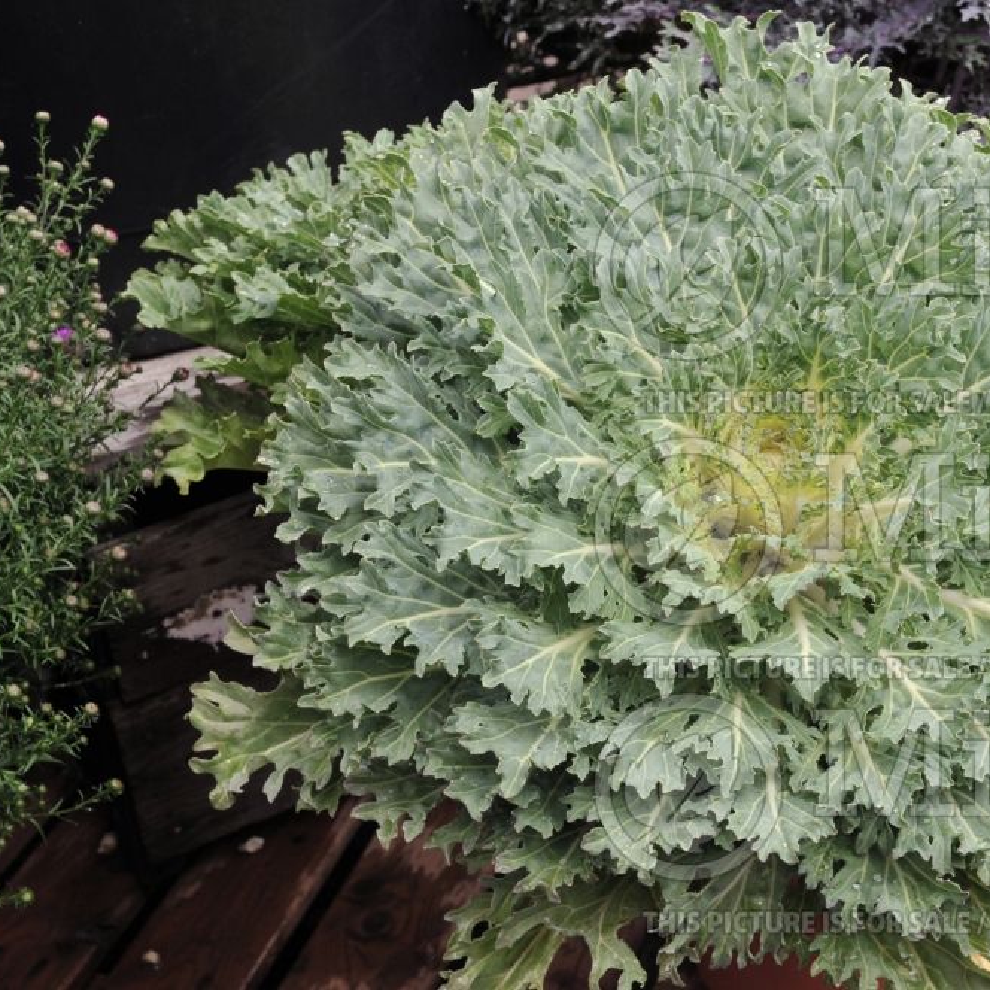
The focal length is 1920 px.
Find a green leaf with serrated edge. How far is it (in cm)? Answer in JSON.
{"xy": [257, 738], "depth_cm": 89.4}
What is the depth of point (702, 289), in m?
0.897
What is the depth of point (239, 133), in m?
1.187
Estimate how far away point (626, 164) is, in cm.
93.4
